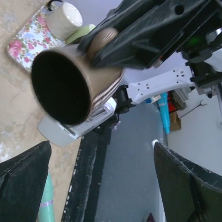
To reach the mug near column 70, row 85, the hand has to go left.
